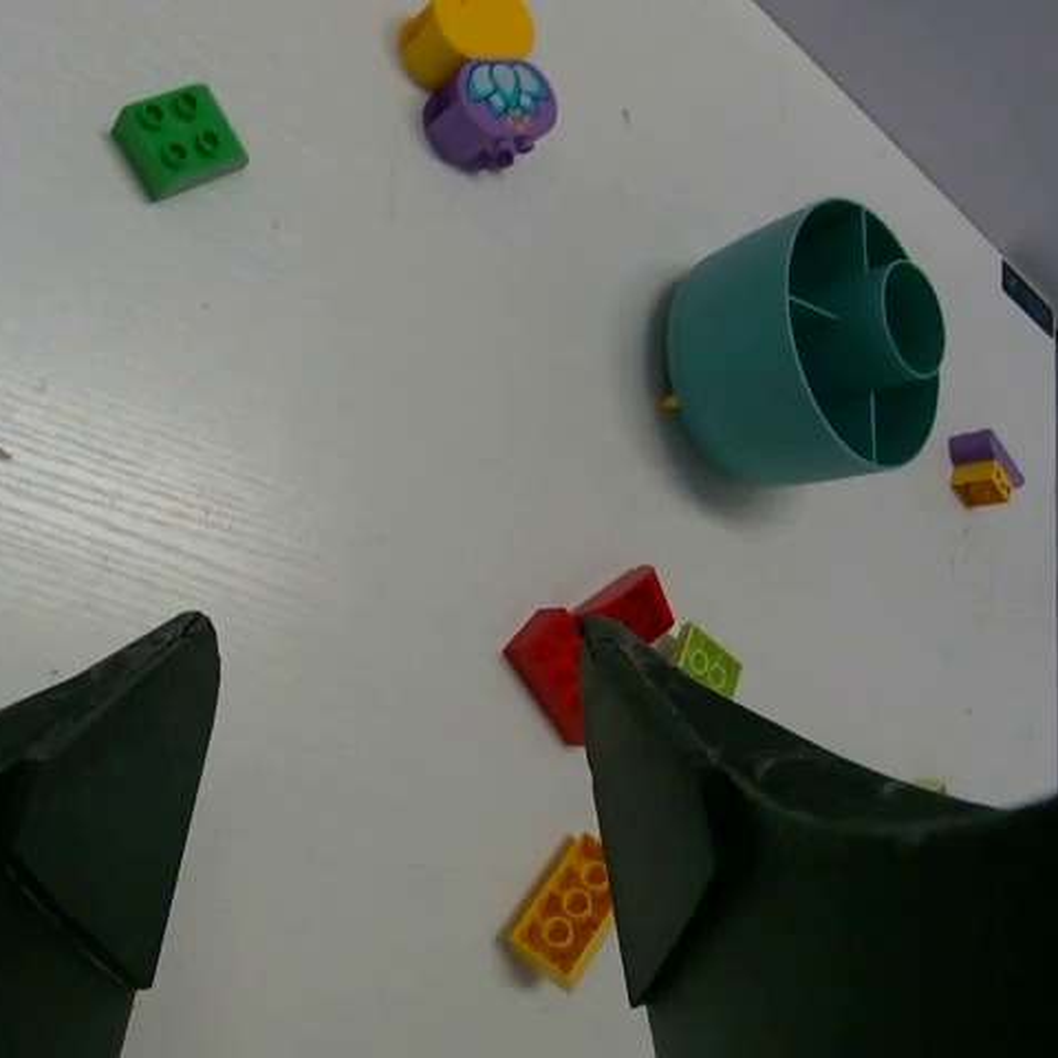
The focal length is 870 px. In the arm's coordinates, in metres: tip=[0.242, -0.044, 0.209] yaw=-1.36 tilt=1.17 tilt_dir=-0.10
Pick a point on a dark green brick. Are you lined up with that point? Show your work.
Dark green brick: at (175, 137)
Spot straight below the gripper: (89, 663)
Gap right in the image ≈ 0.011 m
Gap up in the image ≈ 0.204 m
Image right, in the arm's axes = (cos(yaw), sin(yaw)) = (cos(-1.36), sin(-1.36)) = (0.209, -0.978)
Image up, in the arm's axes = (-sin(yaw), cos(yaw)) = (0.978, 0.209)
Move = gap right × image right + gap up × image up = 0.011 × (0.209, -0.978) + 0.204 × (0.978, 0.209) = (0.202, 0.032) m
Target = tip + move = (0.242, -0.044) + (0.202, 0.032) = (0.444, -0.012) m
Distance to move = √(0.202² + 0.032²) = 0.205 m
Lined up (within 0.02 m)? 0.205 ≥ 0.02, so no
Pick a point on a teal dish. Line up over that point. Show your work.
Teal dish: at (807, 336)
Spot straight below the gripper: (89, 663)
Gap right in the image ≈ 0.329 m
Gap up in the image ≈ 0.177 m
Image right, in the arm's axes = (cos(yaw), sin(yaw)) = (cos(-1.36), sin(-1.36)) = (0.209, -0.978)
Image up, in the arm's axes = (-sin(yaw), cos(yaw)) = (0.978, 0.209)
Move = gap right × image right + gap up × image up = 0.329 × (0.209, -0.978) + 0.177 × (0.978, 0.209) = (0.242, -0.285) m
Target = tip + move = (0.242, -0.044) + (0.242, -0.285) = (0.484, -0.329) m
Distance to move = √(0.242² + (-0.285)²) = 0.374 m
Lined up to begin with (within 0.02 m)? 0.374 ≥ 0.02, so no
